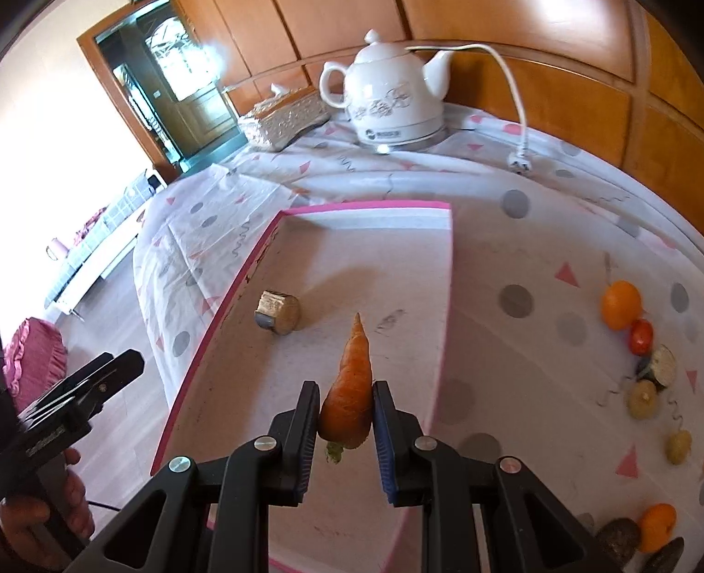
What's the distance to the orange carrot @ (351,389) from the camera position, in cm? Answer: 11 centimetres.
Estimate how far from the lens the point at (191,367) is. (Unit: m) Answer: 0.20 metres.
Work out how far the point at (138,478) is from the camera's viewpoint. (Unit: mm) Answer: 703 millimetres.
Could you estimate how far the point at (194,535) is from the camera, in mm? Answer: 42 millimetres.
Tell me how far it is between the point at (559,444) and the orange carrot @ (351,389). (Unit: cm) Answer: 15 centimetres.
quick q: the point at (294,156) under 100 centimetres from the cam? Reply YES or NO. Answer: YES.
